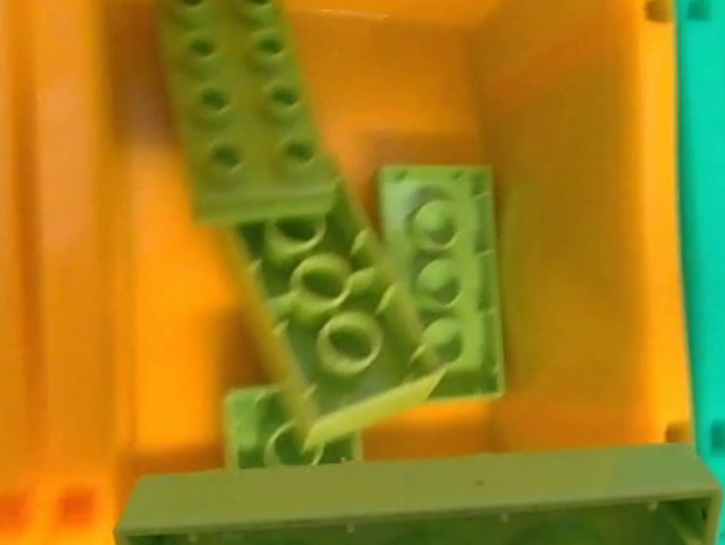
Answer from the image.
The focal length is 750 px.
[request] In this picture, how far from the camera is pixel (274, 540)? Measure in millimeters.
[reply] The distance from the camera to pixel (274, 540) is 80 millimeters.
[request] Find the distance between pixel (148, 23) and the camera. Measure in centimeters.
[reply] From the lens, pixel (148, 23) is about 20 centimeters away.
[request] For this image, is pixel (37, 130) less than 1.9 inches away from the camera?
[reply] No.
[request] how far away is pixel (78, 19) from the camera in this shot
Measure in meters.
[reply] Pixel (78, 19) has a depth from the camera of 0.12 meters.
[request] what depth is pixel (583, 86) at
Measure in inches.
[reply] Relative to the camera, pixel (583, 86) sits at a depth of 7 inches.
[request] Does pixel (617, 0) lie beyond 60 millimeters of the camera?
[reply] Yes.
